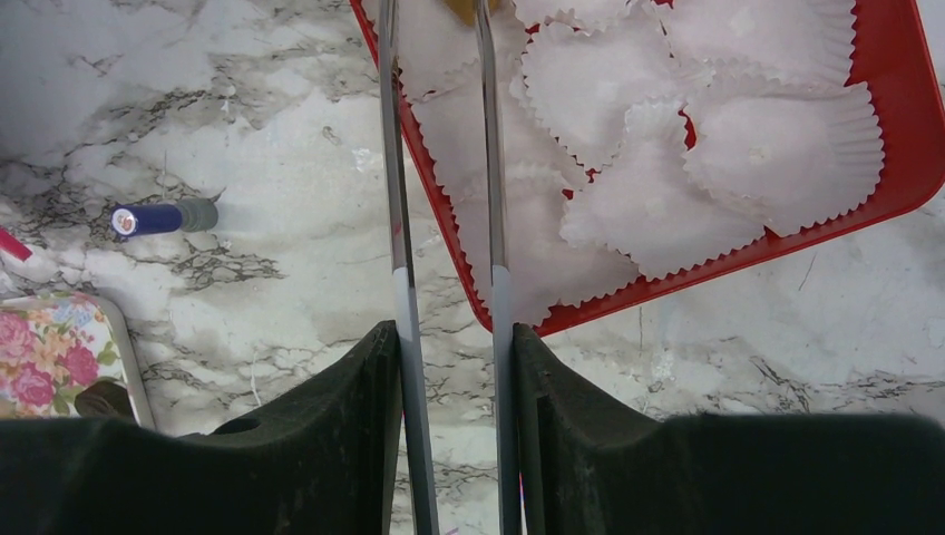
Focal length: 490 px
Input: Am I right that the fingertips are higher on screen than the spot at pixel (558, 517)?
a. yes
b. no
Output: a. yes
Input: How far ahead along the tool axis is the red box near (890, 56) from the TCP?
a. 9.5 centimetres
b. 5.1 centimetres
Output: a. 9.5 centimetres
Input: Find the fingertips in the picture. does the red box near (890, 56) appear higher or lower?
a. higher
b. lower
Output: a. higher
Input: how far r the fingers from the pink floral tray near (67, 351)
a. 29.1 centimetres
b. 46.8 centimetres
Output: a. 29.1 centimetres
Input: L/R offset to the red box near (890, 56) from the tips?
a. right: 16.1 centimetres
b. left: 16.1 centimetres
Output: a. right: 16.1 centimetres
